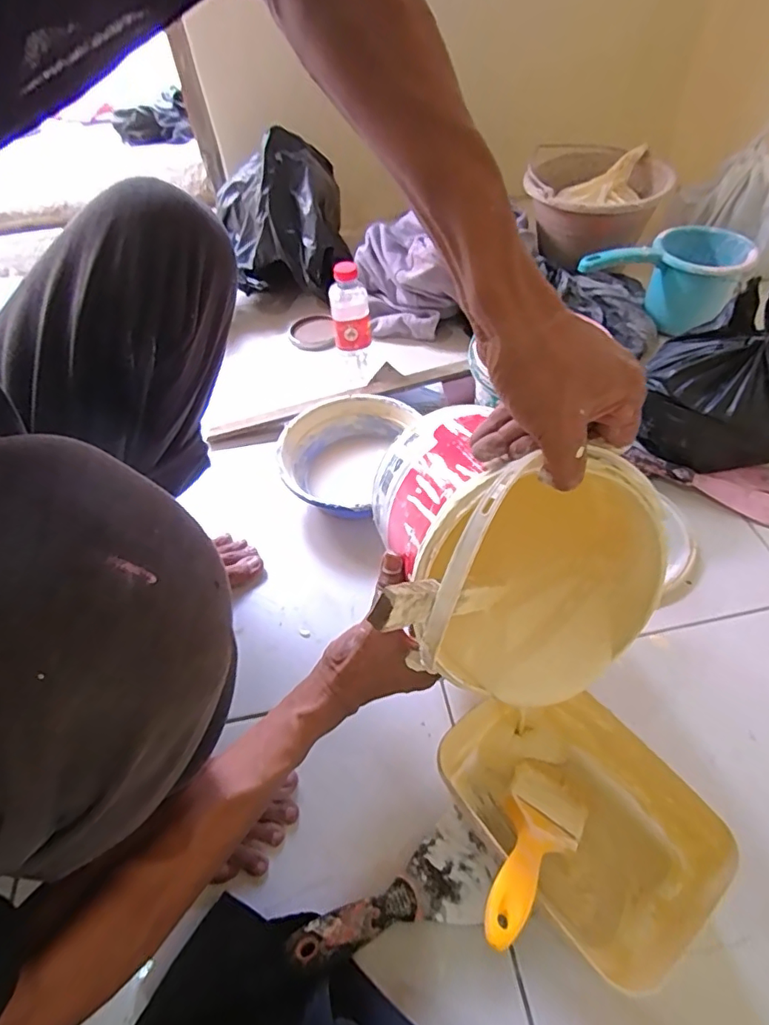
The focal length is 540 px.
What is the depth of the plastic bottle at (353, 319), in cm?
78.3
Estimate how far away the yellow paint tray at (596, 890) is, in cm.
43.9
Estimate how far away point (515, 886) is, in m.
0.382
